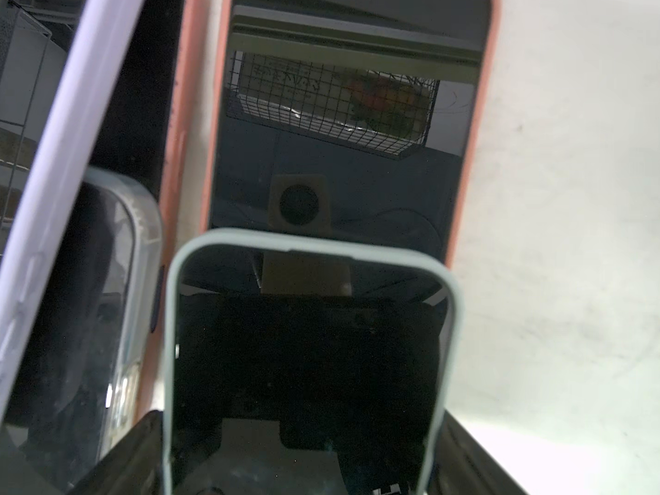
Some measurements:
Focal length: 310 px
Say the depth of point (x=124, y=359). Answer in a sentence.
The camera is separated from point (x=124, y=359) by 8.6 centimeters.
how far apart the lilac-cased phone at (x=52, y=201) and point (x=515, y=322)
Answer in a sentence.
The segment joining the lilac-cased phone at (x=52, y=201) and point (x=515, y=322) has a length of 13.9 centimeters.
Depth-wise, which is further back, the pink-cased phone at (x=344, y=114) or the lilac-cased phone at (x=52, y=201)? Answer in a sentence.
Between the pink-cased phone at (x=344, y=114) and the lilac-cased phone at (x=52, y=201), the object deeper in the scene is the pink-cased phone.
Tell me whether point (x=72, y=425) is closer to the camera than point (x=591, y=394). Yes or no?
yes
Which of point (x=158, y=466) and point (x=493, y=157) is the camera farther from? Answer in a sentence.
Of the pair point (x=158, y=466) and point (x=493, y=157), the one farther out is point (x=493, y=157).
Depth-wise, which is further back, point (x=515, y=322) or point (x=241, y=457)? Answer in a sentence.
Between point (x=515, y=322) and point (x=241, y=457), the object deeper in the scene is point (x=515, y=322).
